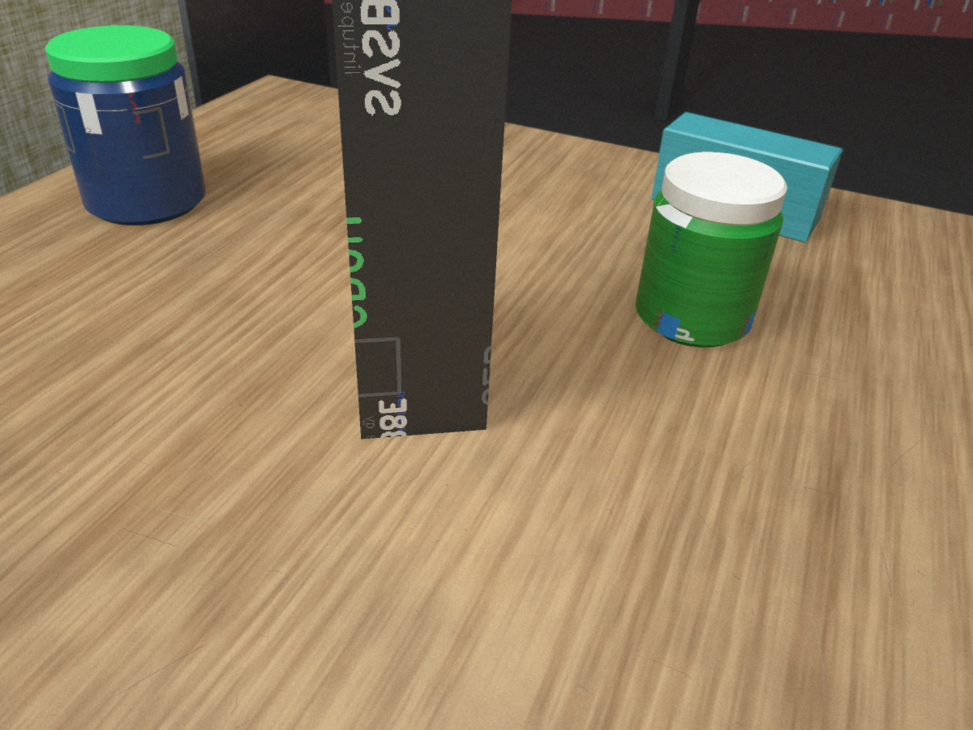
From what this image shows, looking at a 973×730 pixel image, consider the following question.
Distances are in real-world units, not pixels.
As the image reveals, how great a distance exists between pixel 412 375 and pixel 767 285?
273mm

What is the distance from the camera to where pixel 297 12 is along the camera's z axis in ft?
5.944

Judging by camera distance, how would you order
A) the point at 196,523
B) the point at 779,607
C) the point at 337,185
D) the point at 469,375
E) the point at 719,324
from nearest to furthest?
the point at 779,607
the point at 196,523
the point at 469,375
the point at 719,324
the point at 337,185

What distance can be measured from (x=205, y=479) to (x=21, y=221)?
304 millimetres

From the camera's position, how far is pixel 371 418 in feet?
1.262

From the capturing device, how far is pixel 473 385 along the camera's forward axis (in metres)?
0.383

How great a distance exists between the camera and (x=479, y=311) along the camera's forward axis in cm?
35.8

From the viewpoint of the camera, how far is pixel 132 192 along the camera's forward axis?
1.751 ft

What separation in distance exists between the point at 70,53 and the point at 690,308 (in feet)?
1.318

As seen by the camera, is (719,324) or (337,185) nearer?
(719,324)

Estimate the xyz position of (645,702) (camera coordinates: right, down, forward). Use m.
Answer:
(0.057, 0.121, 0.289)

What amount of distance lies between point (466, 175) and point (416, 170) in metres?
0.020

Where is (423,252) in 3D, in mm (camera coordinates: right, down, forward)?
(-26, -47, 335)

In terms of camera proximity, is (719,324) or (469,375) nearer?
(469,375)

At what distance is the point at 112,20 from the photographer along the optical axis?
760 millimetres

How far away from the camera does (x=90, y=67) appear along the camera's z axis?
0.487 meters

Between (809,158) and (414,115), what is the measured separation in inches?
14.13

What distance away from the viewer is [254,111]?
28.95 inches

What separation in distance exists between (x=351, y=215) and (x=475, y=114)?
0.206 feet

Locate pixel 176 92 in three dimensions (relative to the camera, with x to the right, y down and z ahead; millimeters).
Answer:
(-201, -177, 523)

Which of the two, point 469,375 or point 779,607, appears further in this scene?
point 469,375

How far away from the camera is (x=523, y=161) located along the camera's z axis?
2.207 feet

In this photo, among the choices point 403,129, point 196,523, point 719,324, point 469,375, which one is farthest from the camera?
point 719,324
